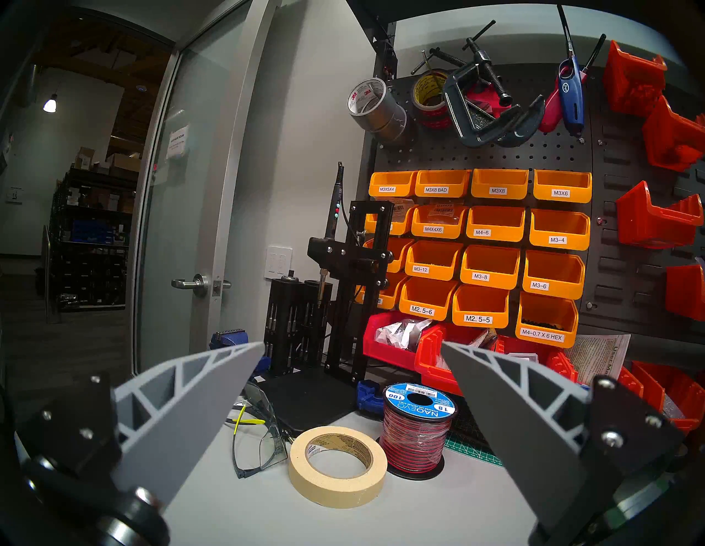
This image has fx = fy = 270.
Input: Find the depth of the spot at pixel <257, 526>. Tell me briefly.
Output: The spot at pixel <257, 526> sits 20.3 centimeters from the camera.
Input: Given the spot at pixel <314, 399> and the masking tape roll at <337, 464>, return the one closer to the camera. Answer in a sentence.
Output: Of the masking tape roll at <337, 464> and the spot at pixel <314, 399>, the one nearer the lens is the masking tape roll at <337, 464>.
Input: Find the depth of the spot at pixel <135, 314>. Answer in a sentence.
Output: The distance between the lens and the spot at pixel <135, 314> is 140.6 centimeters.
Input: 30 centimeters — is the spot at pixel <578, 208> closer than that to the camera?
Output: No.
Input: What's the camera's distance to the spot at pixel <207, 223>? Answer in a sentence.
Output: The z-distance from the camera to the spot at pixel <207, 223> is 92.8 centimeters.
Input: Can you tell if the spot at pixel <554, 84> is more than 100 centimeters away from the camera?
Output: No.
